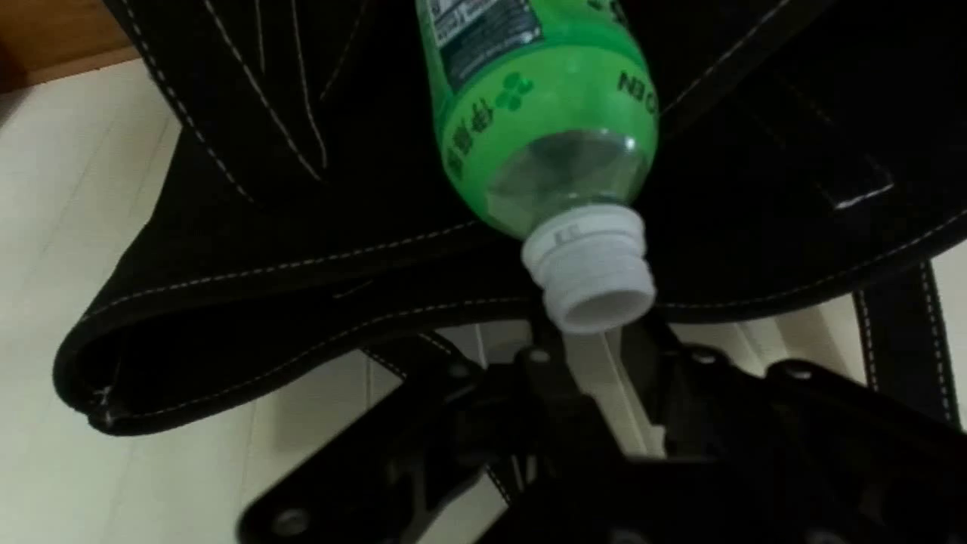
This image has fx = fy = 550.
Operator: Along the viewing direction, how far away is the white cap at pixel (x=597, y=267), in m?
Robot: Around 0.129 meters.
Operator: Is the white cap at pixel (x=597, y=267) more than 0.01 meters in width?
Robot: Yes.
